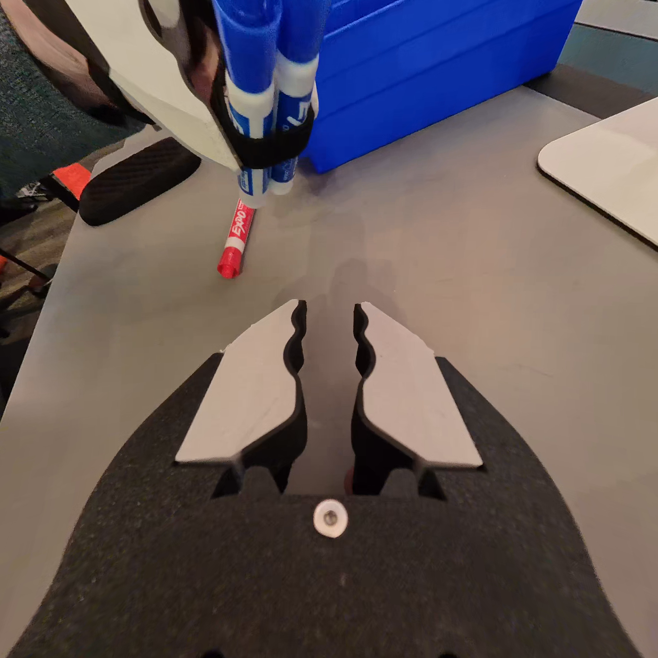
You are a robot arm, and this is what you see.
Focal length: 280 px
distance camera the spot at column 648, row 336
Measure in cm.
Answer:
14.6 cm
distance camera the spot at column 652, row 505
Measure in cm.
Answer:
11.5 cm
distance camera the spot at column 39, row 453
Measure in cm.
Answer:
21.0 cm
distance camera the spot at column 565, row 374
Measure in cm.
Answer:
14.7 cm
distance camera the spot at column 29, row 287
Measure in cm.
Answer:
164.6 cm
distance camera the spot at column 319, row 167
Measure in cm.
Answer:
29.4 cm
